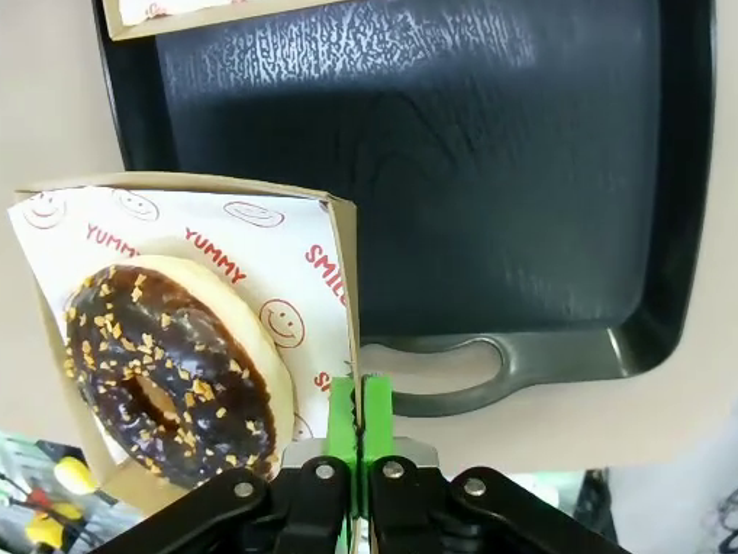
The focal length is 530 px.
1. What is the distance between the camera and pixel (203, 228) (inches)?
5.7 inches.
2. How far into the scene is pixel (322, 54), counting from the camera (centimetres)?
23.3 centimetres.
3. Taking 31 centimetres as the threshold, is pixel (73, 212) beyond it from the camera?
No.
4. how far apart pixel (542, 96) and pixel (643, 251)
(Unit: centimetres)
10.3 centimetres.
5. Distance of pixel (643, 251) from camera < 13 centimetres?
No.
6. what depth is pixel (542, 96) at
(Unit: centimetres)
23.1 centimetres.
